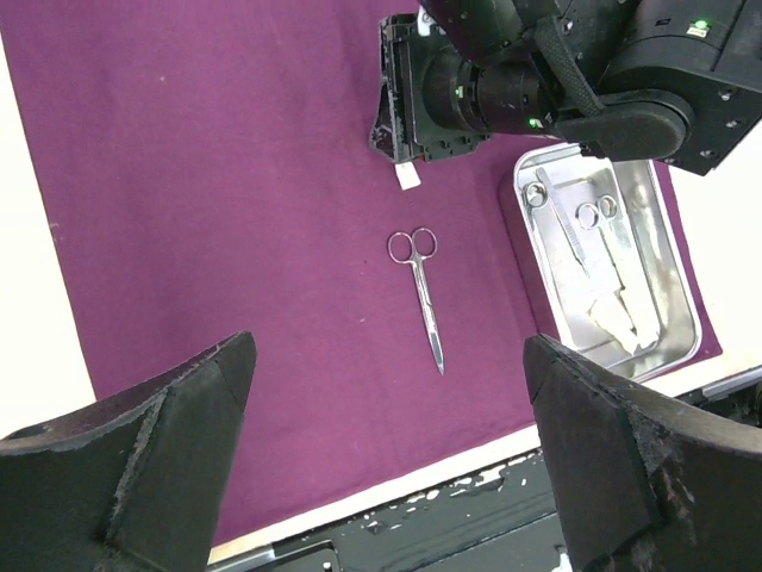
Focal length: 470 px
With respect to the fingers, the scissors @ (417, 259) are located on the right.
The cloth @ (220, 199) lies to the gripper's left.
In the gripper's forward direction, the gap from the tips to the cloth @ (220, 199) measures 23.0 centimetres.
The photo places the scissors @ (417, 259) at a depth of 43.9 centimetres.
